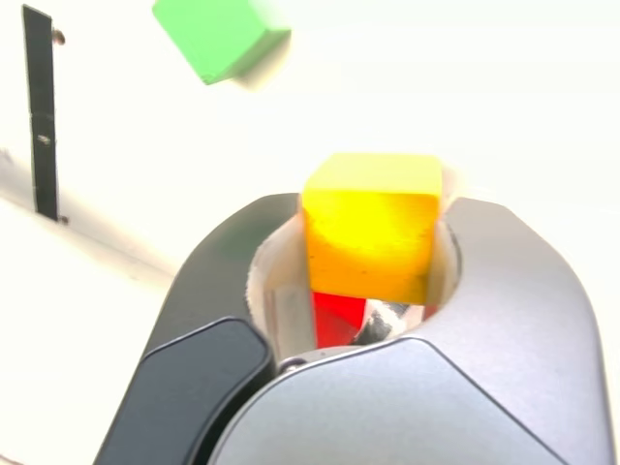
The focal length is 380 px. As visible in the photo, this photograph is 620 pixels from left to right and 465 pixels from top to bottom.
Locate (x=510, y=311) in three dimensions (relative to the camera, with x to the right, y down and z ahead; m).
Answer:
(0.036, 0.014, 0.066)

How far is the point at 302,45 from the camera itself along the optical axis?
193 millimetres

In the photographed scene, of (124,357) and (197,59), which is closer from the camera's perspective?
(197,59)

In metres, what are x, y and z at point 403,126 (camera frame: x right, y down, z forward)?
(0.051, -0.057, 0.200)

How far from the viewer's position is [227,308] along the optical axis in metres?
0.08

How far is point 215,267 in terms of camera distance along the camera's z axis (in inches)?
3.46

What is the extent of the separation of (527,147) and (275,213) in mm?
153

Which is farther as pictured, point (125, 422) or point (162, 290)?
point (162, 290)

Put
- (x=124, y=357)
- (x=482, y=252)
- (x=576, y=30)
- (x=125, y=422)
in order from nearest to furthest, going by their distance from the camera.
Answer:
(x=125, y=422) → (x=482, y=252) → (x=576, y=30) → (x=124, y=357)

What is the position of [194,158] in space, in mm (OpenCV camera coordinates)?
(-72, -47, 239)

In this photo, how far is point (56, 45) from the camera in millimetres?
224

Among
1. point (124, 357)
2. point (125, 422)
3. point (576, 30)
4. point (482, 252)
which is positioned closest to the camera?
point (125, 422)

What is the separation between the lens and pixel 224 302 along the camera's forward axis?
7.8 cm

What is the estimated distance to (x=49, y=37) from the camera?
0.22 metres

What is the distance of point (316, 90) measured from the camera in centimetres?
20.2

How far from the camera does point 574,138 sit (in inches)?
7.24

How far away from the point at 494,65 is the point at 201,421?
192mm

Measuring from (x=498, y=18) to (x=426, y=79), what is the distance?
0.125 feet

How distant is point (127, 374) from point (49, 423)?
0.654 feet

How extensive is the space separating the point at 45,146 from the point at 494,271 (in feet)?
0.98

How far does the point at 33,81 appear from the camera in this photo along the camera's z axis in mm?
240

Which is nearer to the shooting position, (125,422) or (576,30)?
(125,422)

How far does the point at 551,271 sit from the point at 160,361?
0.08 metres
